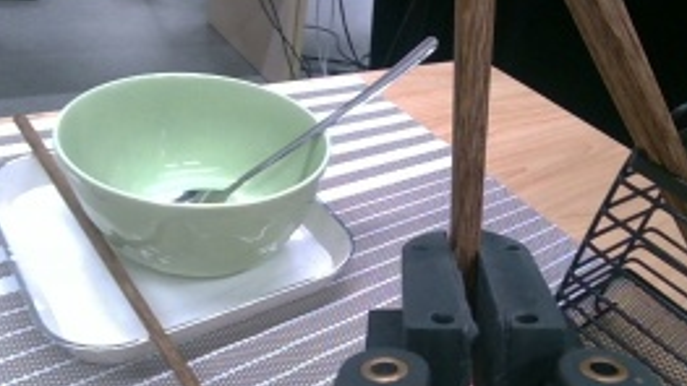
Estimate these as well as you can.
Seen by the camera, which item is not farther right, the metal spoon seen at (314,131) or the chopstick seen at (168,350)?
the chopstick
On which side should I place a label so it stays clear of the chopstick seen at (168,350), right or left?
right
